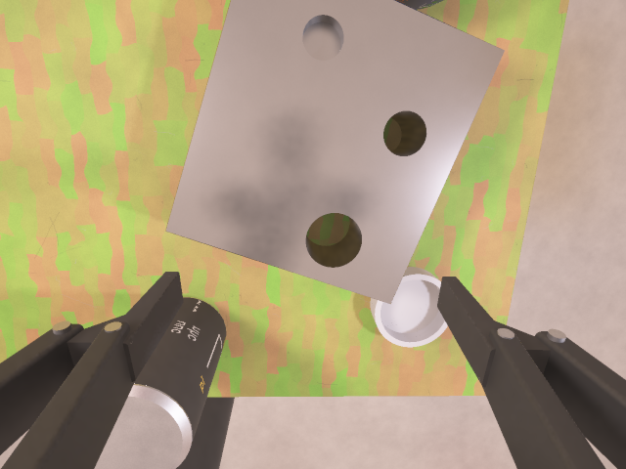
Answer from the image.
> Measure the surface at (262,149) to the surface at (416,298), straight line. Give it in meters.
~0.188 m
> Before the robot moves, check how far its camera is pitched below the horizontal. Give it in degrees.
~75°
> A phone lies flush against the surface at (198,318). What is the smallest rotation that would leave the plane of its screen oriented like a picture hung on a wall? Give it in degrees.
~0°
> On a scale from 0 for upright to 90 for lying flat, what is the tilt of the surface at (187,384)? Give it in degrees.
~0°
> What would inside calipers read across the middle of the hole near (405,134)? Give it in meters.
~0.029 m
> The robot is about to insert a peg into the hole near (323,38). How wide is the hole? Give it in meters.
~0.025 m
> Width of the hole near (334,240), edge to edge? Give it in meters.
~0.039 m
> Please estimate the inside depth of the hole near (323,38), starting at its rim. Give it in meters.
~0.013 m
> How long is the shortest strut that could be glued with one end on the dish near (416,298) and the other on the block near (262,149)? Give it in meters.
~0.006 m
